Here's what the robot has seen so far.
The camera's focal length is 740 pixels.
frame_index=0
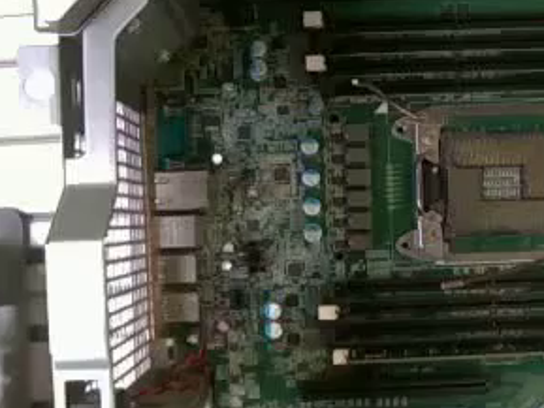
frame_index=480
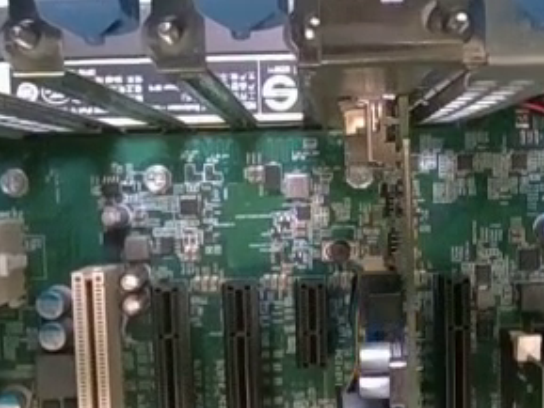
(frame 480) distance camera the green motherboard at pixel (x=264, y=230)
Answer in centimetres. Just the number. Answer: 21.7
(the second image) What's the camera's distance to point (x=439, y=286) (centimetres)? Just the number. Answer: 21.1
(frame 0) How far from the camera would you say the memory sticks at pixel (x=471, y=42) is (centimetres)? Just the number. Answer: 35.0
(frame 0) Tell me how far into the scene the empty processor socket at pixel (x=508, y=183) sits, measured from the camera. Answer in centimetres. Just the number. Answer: 34.7
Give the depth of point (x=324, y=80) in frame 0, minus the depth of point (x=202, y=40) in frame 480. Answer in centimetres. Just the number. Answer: 24.5
